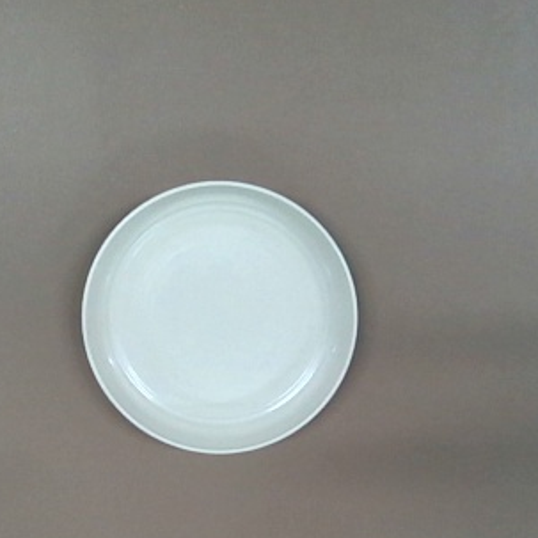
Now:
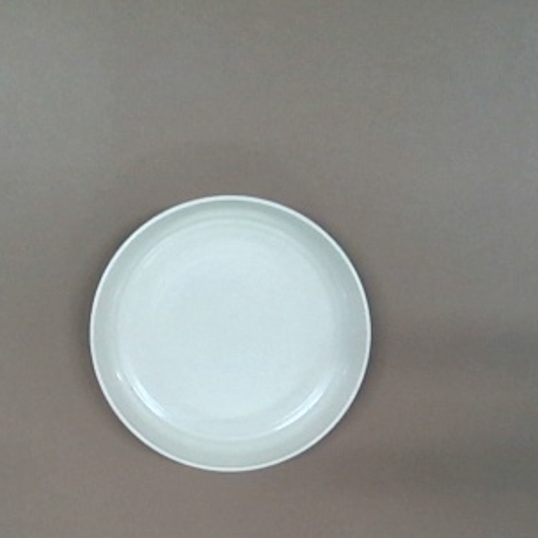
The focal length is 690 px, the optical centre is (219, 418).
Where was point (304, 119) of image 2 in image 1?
[284, 104]
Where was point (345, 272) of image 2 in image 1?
[330, 252]
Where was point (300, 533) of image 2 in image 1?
[298, 513]
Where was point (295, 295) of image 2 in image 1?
[282, 277]
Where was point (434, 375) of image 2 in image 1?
[422, 351]
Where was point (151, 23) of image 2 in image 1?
[130, 15]
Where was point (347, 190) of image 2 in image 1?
[329, 172]
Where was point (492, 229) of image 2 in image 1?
[473, 205]
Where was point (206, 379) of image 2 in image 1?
[199, 363]
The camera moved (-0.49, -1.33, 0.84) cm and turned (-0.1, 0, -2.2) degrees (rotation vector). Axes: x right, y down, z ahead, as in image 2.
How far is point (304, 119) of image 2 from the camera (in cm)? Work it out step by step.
Same point in image 1: (284, 104)
Lens distortion: small
Without the rotation = (284, 104) rotated by (0.1, 0, 2.2) degrees = (296, 105)
Parallax in y = 105 - 119 = -14 px
Pixels from centre = 105 - 418 = -313 px
Depth = (focal length * move down - pixels from centre * move ahead) / parallax = (690 * (-1.33) - (-313) * 0.84) / (-14) = (-917.7 - (-262.92)) / (-14) = -654.78 / (-14) = 46.8 cm
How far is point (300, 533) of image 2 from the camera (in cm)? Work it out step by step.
Same point in image 1: (298, 513)
Lens distortion: small
Without the rotation = (298, 513) rotated by (0.1, 0, 2.2) degrees = (294, 515)
Parallax in y = 515 - 533 = -18 px
Pixels from centre = 515 - 418 = 97 px
Depth = (focal length * move down - pixels from centre * move ahead) / parallax = (690 * (-1.33) - 97 * 0.84) / (-18) = (-917.7 - 81.48) / (-18) = -999.18 / (-18) = 55.5 cm
